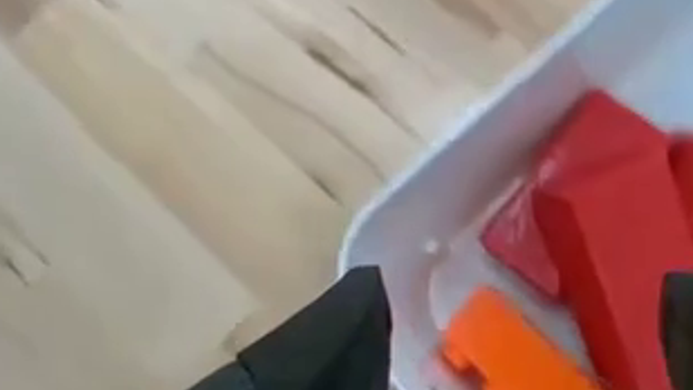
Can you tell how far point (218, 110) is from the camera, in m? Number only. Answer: 0.281
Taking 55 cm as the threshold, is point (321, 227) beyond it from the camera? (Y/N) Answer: N
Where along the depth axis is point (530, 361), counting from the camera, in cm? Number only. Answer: 20.3
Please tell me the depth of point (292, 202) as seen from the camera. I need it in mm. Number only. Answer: 268
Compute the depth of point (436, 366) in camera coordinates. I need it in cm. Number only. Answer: 20.8
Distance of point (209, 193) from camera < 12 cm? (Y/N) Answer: N
